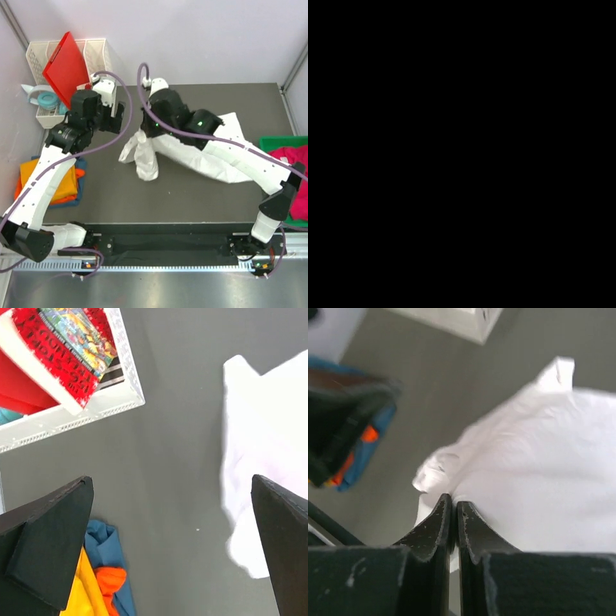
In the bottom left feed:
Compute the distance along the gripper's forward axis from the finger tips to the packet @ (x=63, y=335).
25.5 cm
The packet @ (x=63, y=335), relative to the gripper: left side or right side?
Left
